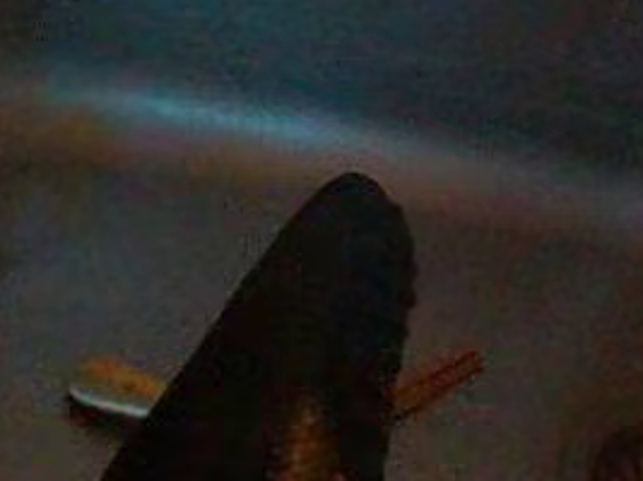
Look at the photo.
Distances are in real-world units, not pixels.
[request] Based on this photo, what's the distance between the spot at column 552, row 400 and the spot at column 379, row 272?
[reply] 303 mm
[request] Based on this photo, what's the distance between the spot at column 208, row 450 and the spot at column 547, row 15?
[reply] 346 mm
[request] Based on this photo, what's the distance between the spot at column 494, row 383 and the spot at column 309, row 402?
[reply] 311 mm
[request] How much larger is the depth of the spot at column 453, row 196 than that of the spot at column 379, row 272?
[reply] 330 mm
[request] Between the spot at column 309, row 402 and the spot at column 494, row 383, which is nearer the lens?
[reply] The spot at column 309, row 402
